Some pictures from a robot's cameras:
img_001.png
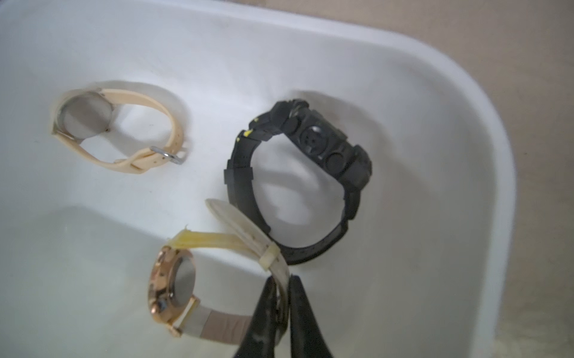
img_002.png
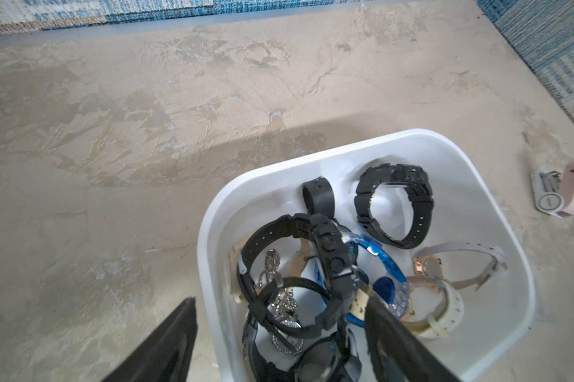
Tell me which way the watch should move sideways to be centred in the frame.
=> Left
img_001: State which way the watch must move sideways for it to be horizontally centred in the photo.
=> Right
